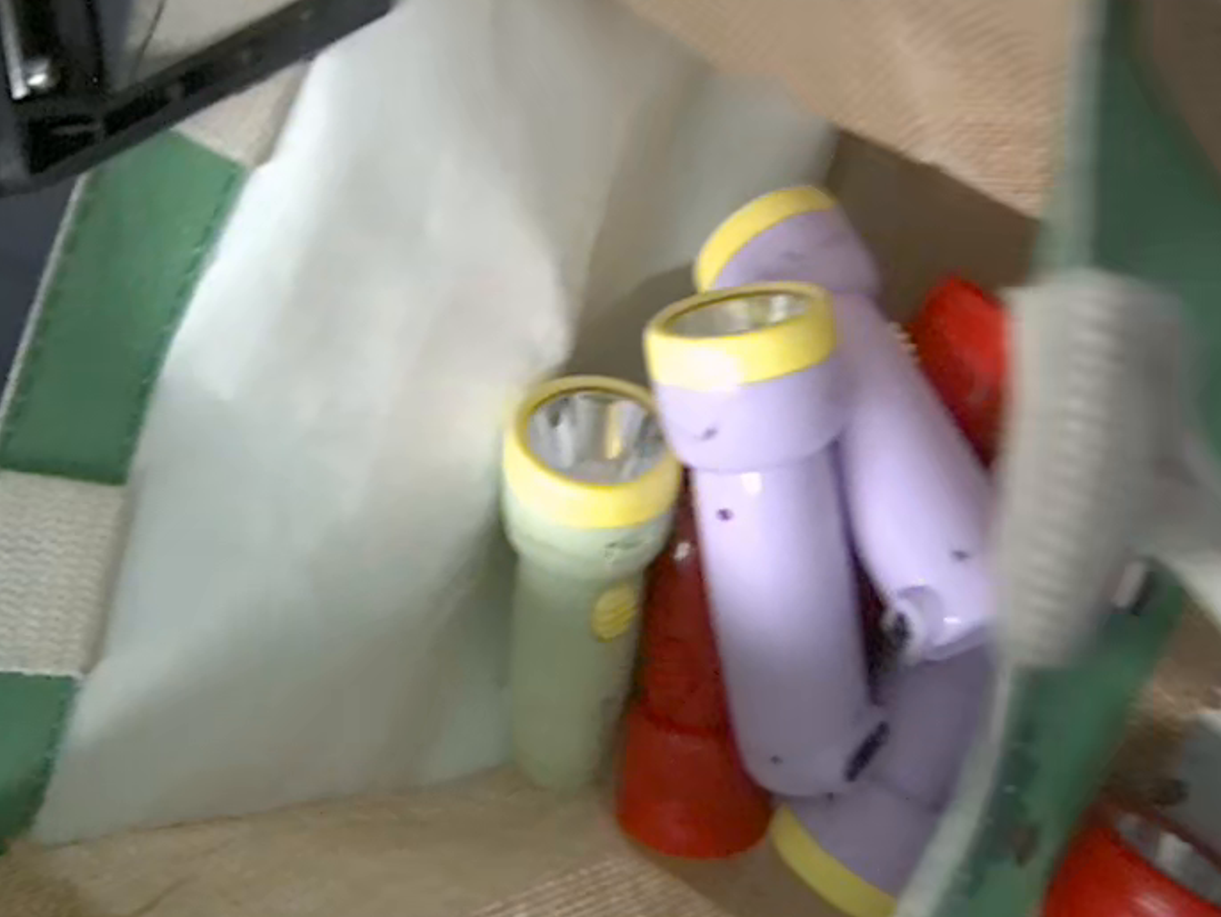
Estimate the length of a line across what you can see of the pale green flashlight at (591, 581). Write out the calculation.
Real size ≈ 12.0 cm
Edge pixels: (591, 376), (591, 784)
Size in pixels = 784 - 376 = 408 px
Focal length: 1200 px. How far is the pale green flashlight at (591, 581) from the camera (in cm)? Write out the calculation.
Depth = focal length · real size / size in pixels = 1200 · 12.0 / 408 = 35.3 cm
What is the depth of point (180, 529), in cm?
26.9
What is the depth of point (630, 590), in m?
0.334
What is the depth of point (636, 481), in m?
0.306
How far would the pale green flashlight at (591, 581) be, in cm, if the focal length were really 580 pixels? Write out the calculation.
Depth = focal length · real size / size in pixels = 580 · 12.0 / 408 = 17.1 cm
